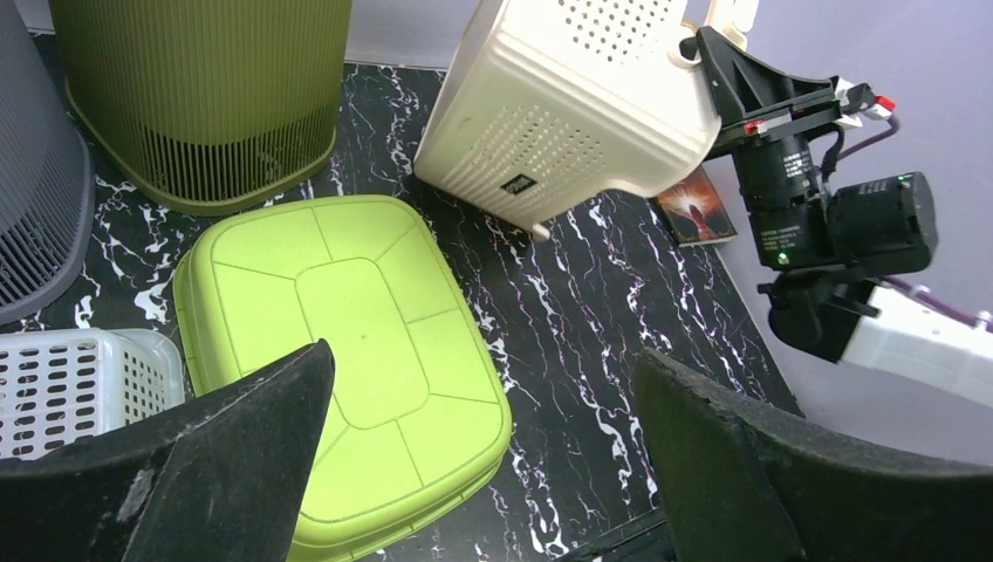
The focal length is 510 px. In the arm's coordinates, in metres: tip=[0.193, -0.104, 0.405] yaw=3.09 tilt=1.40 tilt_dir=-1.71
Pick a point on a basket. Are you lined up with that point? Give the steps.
Basket: pixel (88, 379)
Spot straight below the gripper: (299, 495)
Gap right in the picture: about -0.166 m
Gap up in the picture: about 0.058 m
Picture right, in the arm's axes = (cos(yaw), sin(yaw)) = (cos(3.09), sin(3.09)) = (-0.999, 0.052)
Picture up, in the arm's axes = (-sin(yaw), cos(yaw)) = (-0.052, -0.999)
Move = gap right * picture right + gap up * picture up = -0.166 * (-0.999, 0.052) + 0.058 * (-0.052, -0.999) = (0.163, -0.067) m
Goal = tip + move = (0.193, -0.104) + (0.163, -0.067) = (0.356, -0.171) m
Distance to move = sqrt(0.163^2 + (-0.067)^2) = 0.176 m
Lined up (within 0.02 m)? 0.176 >= 0.02, so no
